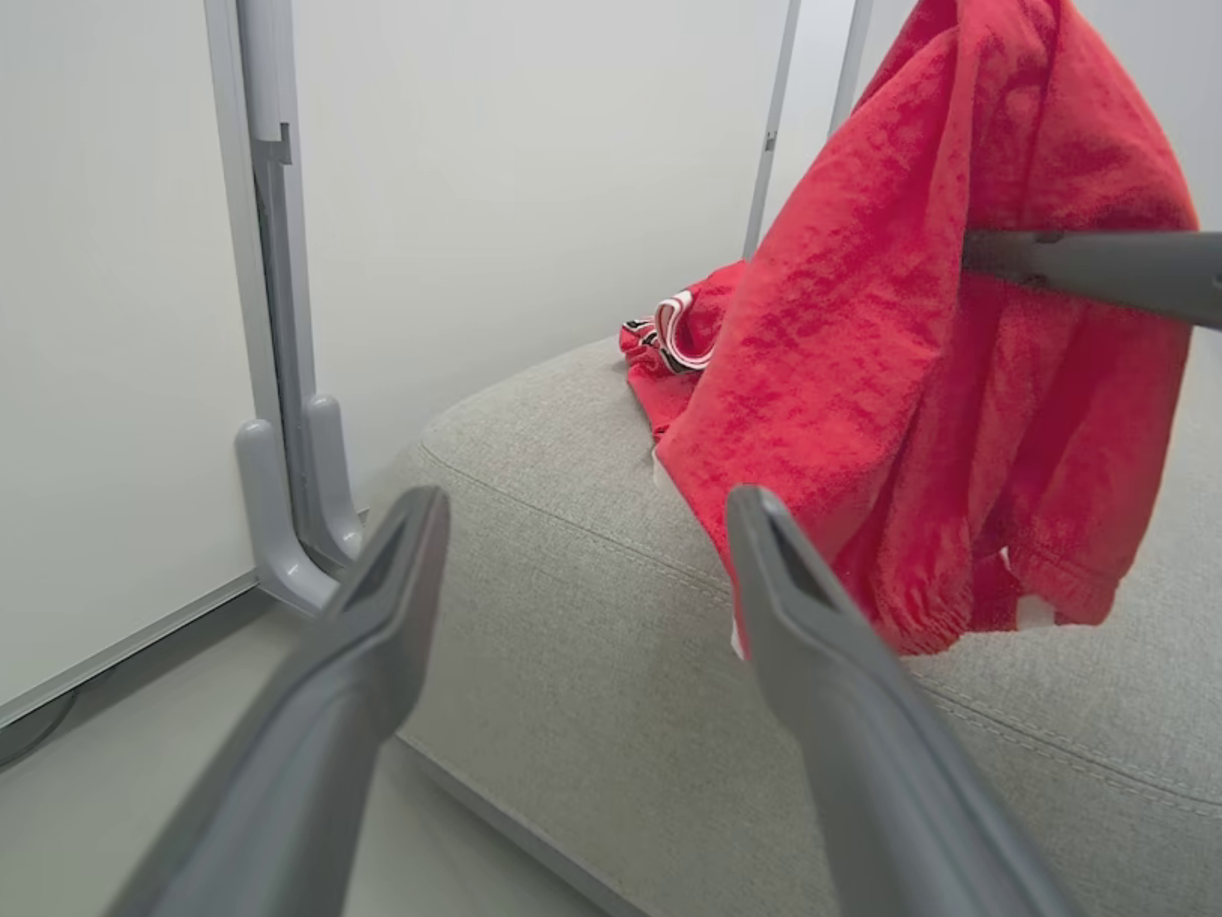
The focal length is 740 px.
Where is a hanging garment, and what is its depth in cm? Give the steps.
Pixel: (941, 331)
Opposite edges: (794, 189), (1153, 501)
Apparent span = √((1153 - 794)² + (501 - 189)²) = 476 px
Physical span ≈ 13.2 cm
Distance = focal length × physical span / apparent span = 740 × 13.2 / 476 = 20.5 cm
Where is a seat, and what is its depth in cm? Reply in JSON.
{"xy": [1152, 722], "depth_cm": 30.2}
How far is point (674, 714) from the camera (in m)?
0.378
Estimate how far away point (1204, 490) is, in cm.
45.8
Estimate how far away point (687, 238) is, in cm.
131.9
